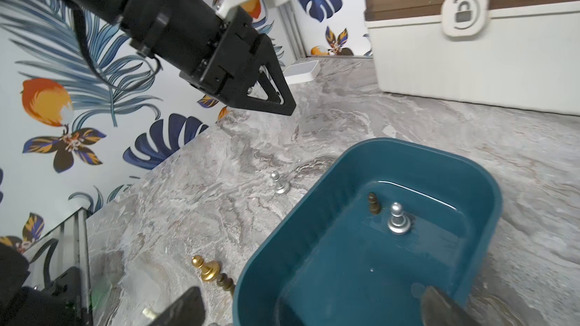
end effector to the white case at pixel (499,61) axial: 10.9 inches.
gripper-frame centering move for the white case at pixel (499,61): 9.6 inches right; 2.5 inches up.
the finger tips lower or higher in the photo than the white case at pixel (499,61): Lower.
